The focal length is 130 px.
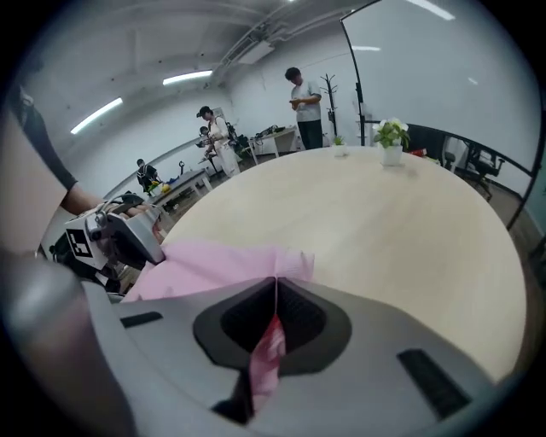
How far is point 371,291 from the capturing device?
12.0cm

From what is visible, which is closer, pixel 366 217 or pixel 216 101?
pixel 366 217

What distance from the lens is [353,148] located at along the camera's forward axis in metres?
0.542

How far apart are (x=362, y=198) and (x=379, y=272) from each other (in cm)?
17.4

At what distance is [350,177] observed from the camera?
0.339 metres

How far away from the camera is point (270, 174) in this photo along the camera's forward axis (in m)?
0.499

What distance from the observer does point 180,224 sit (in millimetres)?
381

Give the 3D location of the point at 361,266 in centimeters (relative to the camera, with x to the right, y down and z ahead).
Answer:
(11.2, 6.8, 14.8)

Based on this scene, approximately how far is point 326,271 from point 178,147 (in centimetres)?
477.0

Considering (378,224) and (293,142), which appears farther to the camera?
(293,142)

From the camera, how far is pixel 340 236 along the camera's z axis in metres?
0.194

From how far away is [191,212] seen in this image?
1.432 feet

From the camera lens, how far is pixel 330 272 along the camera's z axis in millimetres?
155

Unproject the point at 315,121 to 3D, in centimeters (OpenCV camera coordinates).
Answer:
(57.7, -145.5, 168.8)

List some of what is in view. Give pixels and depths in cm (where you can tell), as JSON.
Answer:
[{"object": "small potted plant", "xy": [391, 136]}, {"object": "table", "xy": [367, 212], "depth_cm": 21.8}]

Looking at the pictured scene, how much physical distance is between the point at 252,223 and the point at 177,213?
132.89 inches

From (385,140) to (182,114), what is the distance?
5053 millimetres

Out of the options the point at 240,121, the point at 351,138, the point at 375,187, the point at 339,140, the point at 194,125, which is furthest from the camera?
the point at 240,121
